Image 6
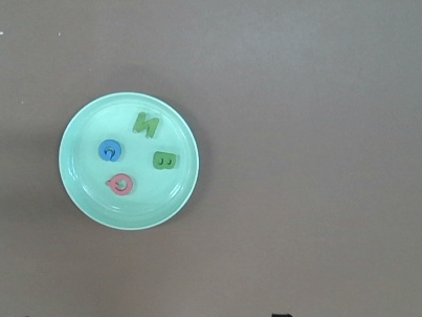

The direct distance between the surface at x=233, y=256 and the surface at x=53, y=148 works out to 318 millimeters.
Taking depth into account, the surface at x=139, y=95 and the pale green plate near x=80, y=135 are 108 millimeters apart.
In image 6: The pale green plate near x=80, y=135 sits 572 millimeters from the camera.
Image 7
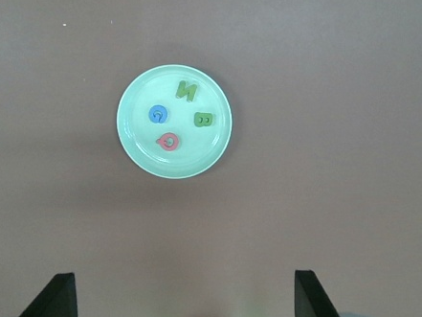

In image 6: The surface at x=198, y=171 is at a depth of 574 millimeters.
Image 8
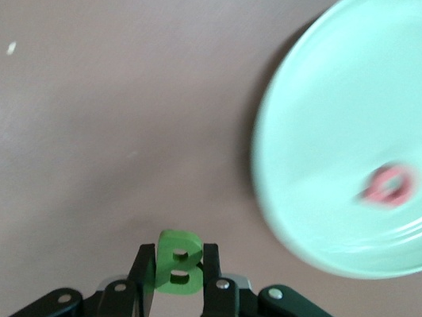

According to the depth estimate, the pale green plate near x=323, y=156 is 216 millimeters from the camera.
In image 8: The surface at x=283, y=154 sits 210 millimeters from the camera.
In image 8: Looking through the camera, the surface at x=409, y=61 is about 204 millimeters away.
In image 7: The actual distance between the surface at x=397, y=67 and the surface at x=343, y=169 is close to 201 millimeters.
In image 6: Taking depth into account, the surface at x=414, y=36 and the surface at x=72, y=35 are 471 millimeters apart.
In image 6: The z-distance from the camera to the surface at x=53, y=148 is 581 millimeters.
